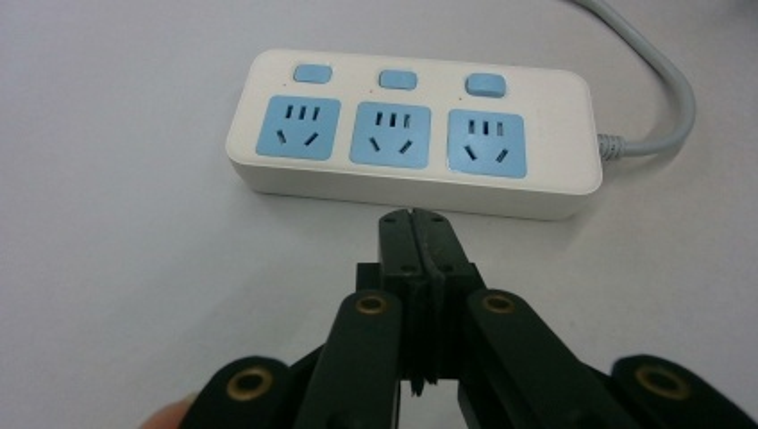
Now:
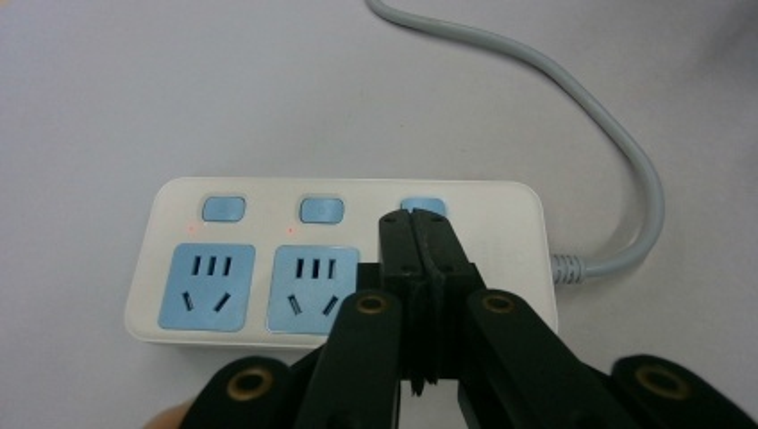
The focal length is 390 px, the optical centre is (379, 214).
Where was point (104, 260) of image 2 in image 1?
[194, 125]
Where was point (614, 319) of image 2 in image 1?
[647, 199]
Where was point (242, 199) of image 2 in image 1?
[328, 67]
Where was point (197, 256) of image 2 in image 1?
[290, 105]
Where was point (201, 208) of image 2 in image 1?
[292, 71]
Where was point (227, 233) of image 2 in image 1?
[316, 90]
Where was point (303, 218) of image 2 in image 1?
[381, 84]
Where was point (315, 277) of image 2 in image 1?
[392, 126]
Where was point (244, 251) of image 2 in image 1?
[330, 104]
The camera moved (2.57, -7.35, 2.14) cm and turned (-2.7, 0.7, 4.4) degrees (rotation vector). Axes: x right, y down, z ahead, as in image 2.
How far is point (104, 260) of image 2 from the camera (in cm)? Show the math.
Match in image 1: (194, 125)
Lens distortion: small
Without the rotation = (194, 125) rotated by (2.7, -0.7, -4.4) degrees = (179, 120)
Shift in y = 120 - 260 = -140 px
Pixels from centre = 120 - 214 = -94 px
Depth = (focal length * move down - pixels from centre * move ahead) / shift = (390 * (-7.35) - (-94) * 2.14) / (-140) = (-2866.5 - (-201.16)) / (-140) = -2665.34 / (-140) = 19.0 cm
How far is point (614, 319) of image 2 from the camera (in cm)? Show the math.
Match in image 1: (647, 199)
Lens distortion: small
Without the rotation = (647, 199) rotated by (2.7, -0.7, -4.4) degrees = (639, 160)
Shift in y = 160 - 319 = -159 px
Pixels from centre = 160 - 214 = -54 px
Depth = (focal length * move down - pixels from centre * move ahead) / shift = (390 * (-7.35) - (-54) * 2.14) / (-159) = (-2866.5 - (-115.56)) / (-159) = -2750.94 / (-159) = 17.3 cm
